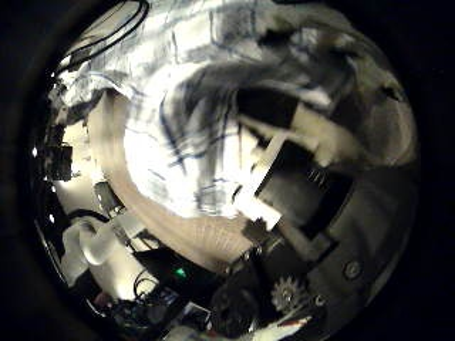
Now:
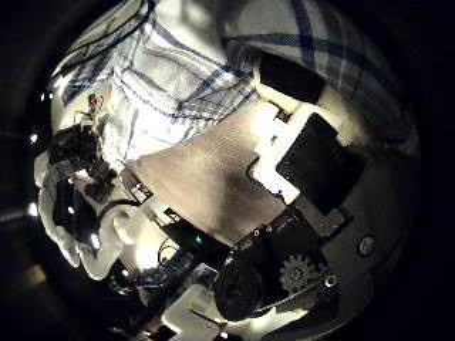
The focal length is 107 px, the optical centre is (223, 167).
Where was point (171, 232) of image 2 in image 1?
[148, 261]
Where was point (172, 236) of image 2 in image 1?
[149, 267]
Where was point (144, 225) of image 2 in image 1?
[111, 245]
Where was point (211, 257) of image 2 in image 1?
[198, 294]
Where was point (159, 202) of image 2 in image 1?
[132, 221]
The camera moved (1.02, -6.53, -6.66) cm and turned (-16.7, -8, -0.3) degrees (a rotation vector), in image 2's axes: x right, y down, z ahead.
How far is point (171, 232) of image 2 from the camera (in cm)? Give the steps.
In image 1: (148, 261)
Lens distortion: too large to triangulate
Depth by eye: about 46.6 cm
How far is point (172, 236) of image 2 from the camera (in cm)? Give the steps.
In image 1: (149, 267)
Lens distortion: too large to triangulate
Depth by eye: about 44.3 cm
